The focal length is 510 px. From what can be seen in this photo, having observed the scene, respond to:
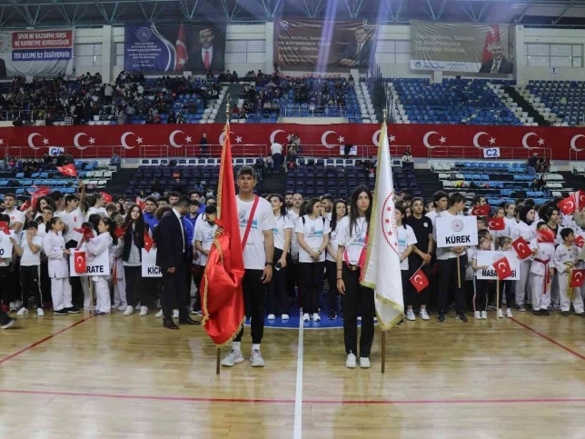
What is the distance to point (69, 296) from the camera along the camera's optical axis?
24.7 feet

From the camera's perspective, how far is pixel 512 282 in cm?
801

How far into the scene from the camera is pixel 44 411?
3827 millimetres

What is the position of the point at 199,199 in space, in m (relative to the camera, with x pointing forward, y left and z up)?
(8.57, 1.58, 0.34)

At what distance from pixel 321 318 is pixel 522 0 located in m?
25.4

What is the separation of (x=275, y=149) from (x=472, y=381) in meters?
14.8

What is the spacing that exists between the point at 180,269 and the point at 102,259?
56.4 inches

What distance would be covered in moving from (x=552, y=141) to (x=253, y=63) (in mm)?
15921

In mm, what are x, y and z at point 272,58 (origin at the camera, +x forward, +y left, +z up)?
(27919, 1079, 8882)

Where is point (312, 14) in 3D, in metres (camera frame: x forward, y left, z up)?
(27.75, -1.07, 11.27)

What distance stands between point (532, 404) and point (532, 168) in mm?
17157

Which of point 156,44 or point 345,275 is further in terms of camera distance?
point 156,44

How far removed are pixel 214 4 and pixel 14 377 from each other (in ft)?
87.0

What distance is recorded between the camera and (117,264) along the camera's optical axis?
7787 millimetres

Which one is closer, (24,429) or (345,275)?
(24,429)

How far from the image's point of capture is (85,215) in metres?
8.46

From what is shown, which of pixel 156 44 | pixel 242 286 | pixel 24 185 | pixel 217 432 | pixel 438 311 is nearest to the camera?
pixel 217 432

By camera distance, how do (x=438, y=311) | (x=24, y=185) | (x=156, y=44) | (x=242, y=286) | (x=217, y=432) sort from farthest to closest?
(x=156, y=44)
(x=24, y=185)
(x=438, y=311)
(x=242, y=286)
(x=217, y=432)

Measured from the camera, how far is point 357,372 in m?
4.81

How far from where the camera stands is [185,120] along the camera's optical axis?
2308cm

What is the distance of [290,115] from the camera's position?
23719mm

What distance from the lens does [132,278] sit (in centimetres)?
764

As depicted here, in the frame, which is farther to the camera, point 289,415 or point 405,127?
point 405,127
